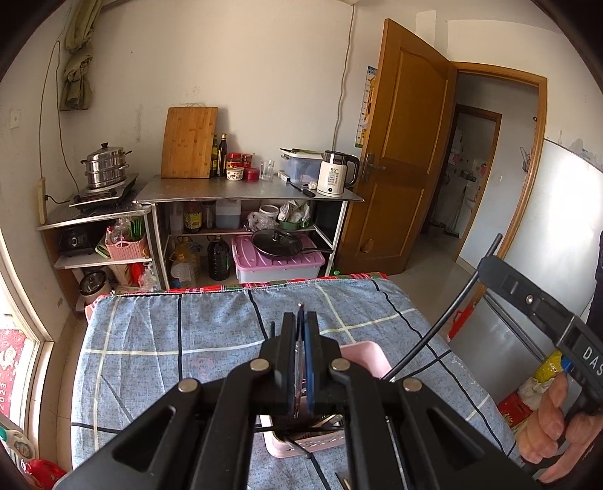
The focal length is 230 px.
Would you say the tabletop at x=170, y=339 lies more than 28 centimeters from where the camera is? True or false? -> True.
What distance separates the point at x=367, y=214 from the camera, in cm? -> 149.6 centimeters.
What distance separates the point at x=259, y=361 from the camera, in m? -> 0.081 meters.
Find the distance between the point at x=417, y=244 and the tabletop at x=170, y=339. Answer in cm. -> 298.0 centimeters.
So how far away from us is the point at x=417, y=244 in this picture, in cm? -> 272.7 centimeters.
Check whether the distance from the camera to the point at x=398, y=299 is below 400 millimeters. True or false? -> False.
